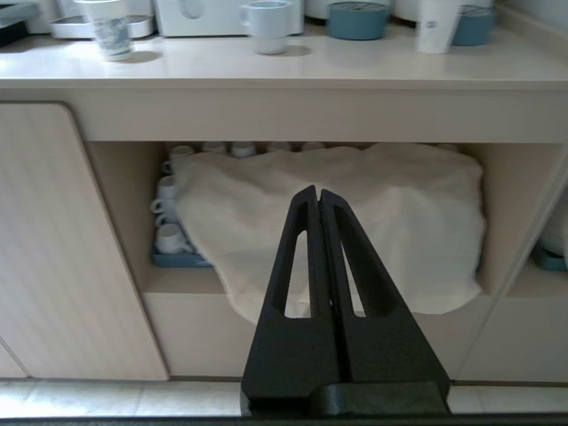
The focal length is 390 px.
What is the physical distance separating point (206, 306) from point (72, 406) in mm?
565

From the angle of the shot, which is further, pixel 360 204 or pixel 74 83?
pixel 360 204

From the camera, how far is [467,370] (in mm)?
1056

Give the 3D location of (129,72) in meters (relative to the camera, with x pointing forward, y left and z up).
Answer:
(0.594, 0.239, 0.218)

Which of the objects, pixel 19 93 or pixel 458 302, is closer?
pixel 19 93

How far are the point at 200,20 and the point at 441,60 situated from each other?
0.455m

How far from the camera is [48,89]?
1.922ft

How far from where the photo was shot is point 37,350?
1.017 meters

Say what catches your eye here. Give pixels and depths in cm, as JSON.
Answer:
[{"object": "cup", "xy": [434, 26], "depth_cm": 64.4}]

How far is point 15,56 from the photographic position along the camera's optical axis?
2.223 ft

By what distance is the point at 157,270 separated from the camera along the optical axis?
3.058 feet

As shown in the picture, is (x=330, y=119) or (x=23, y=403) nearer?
(x=330, y=119)

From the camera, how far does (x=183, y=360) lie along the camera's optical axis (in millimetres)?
1049

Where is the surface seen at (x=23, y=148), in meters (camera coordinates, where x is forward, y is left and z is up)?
(0.642, 0.438, 0.108)

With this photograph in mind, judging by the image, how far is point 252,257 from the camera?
89.3 cm

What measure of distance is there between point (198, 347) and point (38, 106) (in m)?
0.682

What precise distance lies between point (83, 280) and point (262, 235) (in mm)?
406

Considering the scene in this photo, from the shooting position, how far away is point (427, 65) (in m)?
0.622
